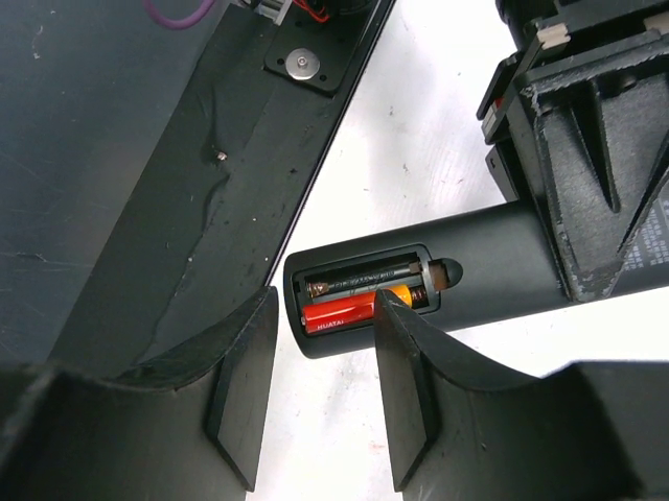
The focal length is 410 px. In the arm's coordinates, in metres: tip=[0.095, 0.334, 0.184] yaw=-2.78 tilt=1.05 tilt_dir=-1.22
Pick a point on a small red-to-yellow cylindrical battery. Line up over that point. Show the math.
Small red-to-yellow cylindrical battery: pixel (319, 317)
Spot straight below the gripper: (323, 302)
Offset right in the picture ≈ -0.002 m
Offset up in the picture ≈ -0.006 m
Picture right, in the arm's axes = (cos(yaw), sin(yaw)) = (cos(-2.78), sin(-2.78)) = (-0.935, -0.354)
Picture up, in the arm's axes = (-sin(yaw), cos(yaw)) = (0.354, -0.935)
Move = offset right × picture right + offset up × picture up = -0.002 × (-0.935, -0.354) + (-0.006) × (0.354, -0.935) = (0.000, 0.006) m
New position = tip + move = (0.095, 0.334) + (0.000, 0.006) = (0.095, 0.340) m
Length of the move = √(0.000² + 0.006²) = 0.006 m
Lined up already (within 0.02 m)? 0.006 < 0.02, so yes
